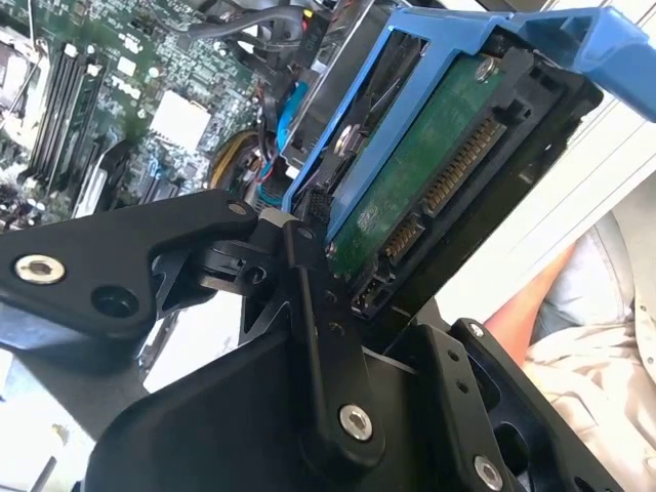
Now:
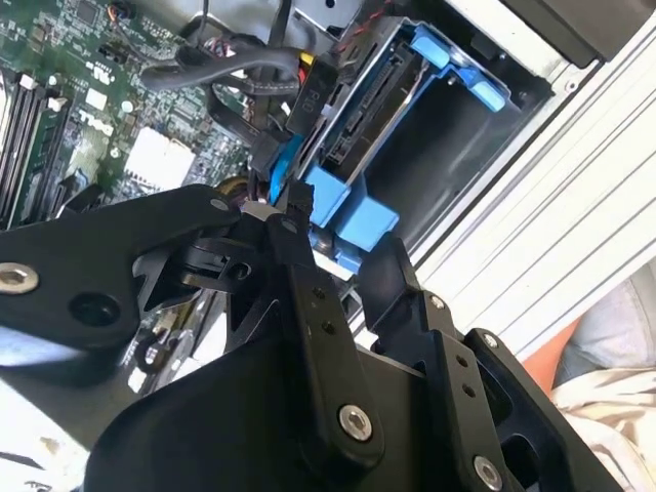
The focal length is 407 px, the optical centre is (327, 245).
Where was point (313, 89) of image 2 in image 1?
[312, 33]
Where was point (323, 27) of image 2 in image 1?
[319, 1]
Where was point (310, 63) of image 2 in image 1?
[310, 16]
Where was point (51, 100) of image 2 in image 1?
[91, 66]
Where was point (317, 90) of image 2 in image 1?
[315, 34]
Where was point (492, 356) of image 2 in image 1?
on the gripper
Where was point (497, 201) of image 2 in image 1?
hidden
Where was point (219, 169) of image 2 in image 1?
[231, 128]
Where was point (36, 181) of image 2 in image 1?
[74, 139]
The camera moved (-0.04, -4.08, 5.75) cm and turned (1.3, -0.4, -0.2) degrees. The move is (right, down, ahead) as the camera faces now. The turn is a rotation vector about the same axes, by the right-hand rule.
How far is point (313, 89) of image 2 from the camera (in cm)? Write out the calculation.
Same point in image 1: (312, 33)
Lens distortion: small
Without the rotation = (312, 33) rotated by (-1.3, 0.4, 0.2) degrees = (316, 45)
Disparity in y = 45 - 89 = -44 px
Pixels from centre = 45 - 245 = -200 px
Depth = (focal length * move down - pixels from centre * move ahead) / disparity = (407 * (-4.08) - (-200) * 5.75) / (-44) = (-1660.56 - (-1150)) / (-44) = -510.56 / (-44) = 11.6 cm
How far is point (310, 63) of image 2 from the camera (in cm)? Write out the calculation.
Same point in image 1: (310, 16)
Lens distortion: small
Without the rotation = (310, 16) rotated by (-1.3, 0.4, 0.2) degrees = (314, 28)
Disparity in y = 28 - 63 = -35 px
Pixels from centre = 28 - 245 = -217 px
Depth = (focal length * move down - pixels from centre * move ahead) / disparity = (407 * (-4.08) - (-217) * 5.75) / (-35) = (-1660.56 - (-1247.75)) / (-35) = -412.81 / (-35) = 11.8 cm
